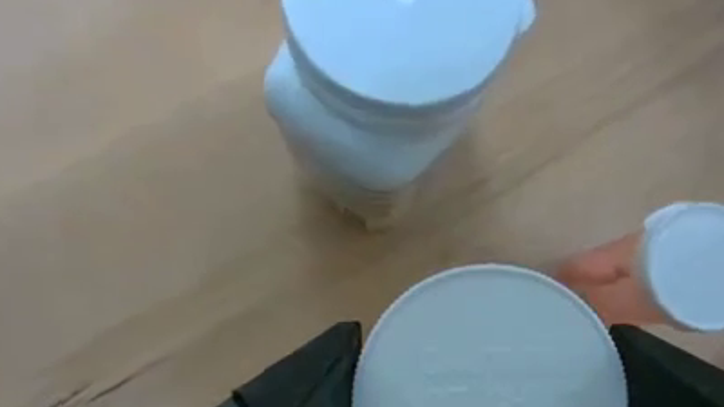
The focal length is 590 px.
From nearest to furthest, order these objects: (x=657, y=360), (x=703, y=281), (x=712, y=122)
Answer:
(x=657, y=360), (x=703, y=281), (x=712, y=122)

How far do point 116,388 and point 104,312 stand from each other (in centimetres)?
2.0

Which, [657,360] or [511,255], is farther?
[511,255]

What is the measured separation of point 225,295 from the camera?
6.27 inches

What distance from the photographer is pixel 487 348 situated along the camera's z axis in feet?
0.306

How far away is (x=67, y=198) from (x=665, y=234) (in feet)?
0.480

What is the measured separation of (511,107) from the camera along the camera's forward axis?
178 mm

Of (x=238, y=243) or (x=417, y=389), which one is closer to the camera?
(x=417, y=389)

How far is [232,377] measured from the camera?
15.5cm

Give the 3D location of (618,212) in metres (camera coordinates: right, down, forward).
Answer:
(0.079, 0.003, 0.172)

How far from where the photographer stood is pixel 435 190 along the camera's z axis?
6.75 inches

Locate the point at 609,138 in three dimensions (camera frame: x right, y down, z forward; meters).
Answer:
(0.077, -0.021, 0.177)

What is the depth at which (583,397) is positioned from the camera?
8.9 centimetres

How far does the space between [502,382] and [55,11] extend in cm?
15.6

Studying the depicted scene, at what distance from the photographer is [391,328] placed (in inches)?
3.80

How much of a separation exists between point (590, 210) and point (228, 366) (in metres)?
0.113

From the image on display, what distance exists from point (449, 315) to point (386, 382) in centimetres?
1.5

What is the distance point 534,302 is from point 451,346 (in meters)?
0.016

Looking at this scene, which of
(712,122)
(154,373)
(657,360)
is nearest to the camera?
(657,360)

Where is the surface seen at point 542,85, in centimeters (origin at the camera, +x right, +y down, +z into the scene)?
(5.6, -3.7, 18.0)

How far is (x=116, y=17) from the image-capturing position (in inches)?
6.91

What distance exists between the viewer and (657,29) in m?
0.187

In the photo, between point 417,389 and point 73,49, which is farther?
point 73,49
